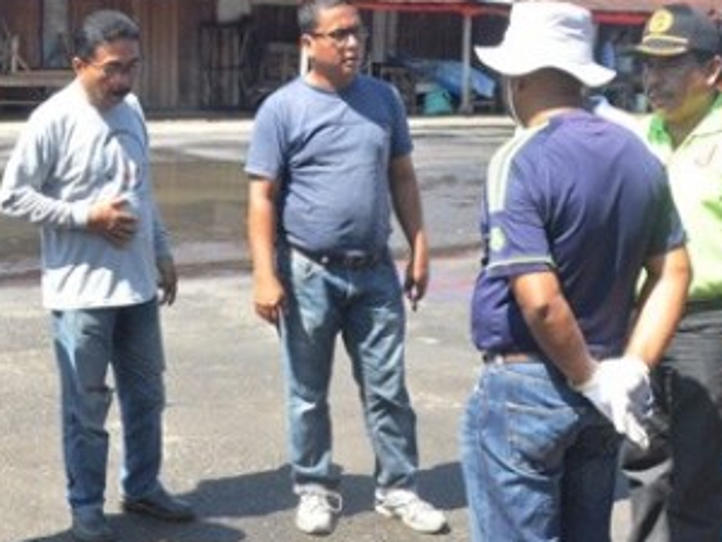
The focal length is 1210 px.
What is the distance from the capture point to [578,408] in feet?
9.72

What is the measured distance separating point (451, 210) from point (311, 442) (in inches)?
347

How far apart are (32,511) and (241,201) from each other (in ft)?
28.8

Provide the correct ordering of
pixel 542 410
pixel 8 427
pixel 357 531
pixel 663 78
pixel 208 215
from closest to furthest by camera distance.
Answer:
pixel 542 410 → pixel 663 78 → pixel 357 531 → pixel 8 427 → pixel 208 215

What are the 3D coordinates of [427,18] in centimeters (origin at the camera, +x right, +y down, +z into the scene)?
(156, -610, 2961)

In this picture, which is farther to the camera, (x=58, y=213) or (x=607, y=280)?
(x=58, y=213)

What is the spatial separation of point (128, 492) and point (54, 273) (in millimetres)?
905

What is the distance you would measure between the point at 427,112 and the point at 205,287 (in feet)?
65.0

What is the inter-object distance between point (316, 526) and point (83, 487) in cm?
88

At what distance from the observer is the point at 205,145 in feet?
63.4

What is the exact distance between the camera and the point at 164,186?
47.0 feet

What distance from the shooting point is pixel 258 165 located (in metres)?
4.51

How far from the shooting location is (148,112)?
25.1 metres

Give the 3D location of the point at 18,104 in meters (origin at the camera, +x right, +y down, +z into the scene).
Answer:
(-6.74, -3.28, 23.19)

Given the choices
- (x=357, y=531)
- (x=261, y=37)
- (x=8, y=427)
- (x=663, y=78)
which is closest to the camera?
(x=663, y=78)

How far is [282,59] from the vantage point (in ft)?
87.9

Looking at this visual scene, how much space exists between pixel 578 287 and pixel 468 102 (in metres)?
25.8

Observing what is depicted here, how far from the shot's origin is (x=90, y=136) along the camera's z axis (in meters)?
4.23

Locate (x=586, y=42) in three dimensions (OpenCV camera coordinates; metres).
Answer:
(0.53, -0.55, 3.00)

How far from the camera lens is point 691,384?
375cm

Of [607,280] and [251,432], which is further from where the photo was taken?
[251,432]

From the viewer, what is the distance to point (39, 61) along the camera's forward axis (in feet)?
76.5
